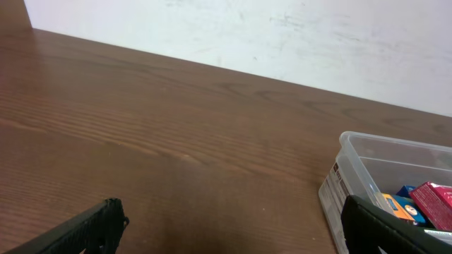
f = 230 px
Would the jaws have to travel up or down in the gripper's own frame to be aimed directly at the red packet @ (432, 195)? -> down
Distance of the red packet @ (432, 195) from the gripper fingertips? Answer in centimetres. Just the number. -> 29.4
